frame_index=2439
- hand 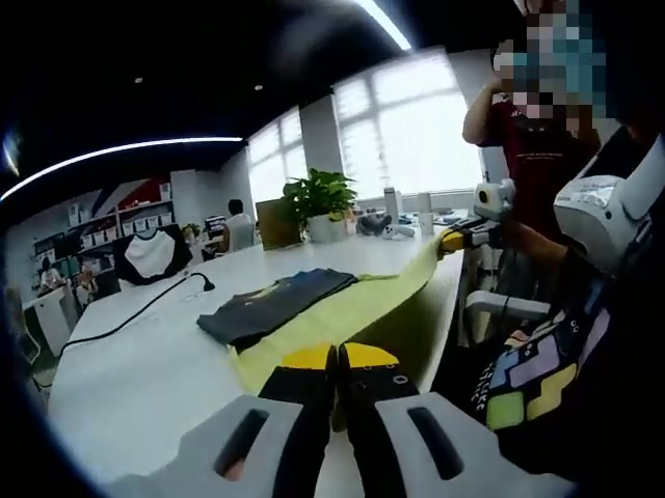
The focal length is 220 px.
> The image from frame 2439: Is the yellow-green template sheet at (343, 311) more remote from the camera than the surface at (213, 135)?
Nope.
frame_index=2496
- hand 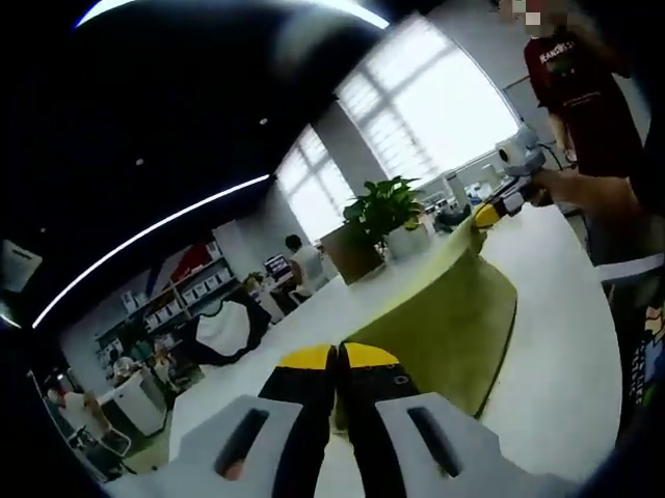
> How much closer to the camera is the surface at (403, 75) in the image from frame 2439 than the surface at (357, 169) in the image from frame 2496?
0.91 m.
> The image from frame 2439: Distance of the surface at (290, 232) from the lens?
1.13 m.
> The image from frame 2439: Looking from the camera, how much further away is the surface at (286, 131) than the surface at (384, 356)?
3.20 m.
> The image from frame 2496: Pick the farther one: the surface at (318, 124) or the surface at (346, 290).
The surface at (318, 124).
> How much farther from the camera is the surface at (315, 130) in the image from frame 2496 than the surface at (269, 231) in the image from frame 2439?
1.91 m.
